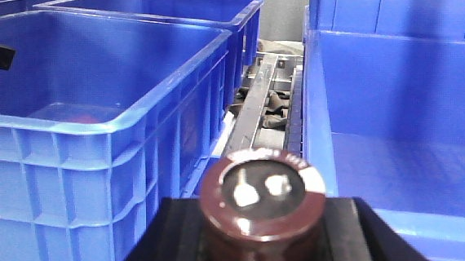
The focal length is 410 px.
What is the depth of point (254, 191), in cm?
9.6
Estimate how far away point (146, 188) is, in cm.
32.8
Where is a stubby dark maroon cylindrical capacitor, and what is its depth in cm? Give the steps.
Position in the image: (262, 200)
Edges: (205, 237), (318, 237)
Apparent size = 318 - 205 = 113 px
Physical size ≈ 2.5 cm
Depth = focal length * physical size / apparent size = 410 * 2.5 / 113 = 9.1 cm
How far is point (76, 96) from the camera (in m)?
0.681
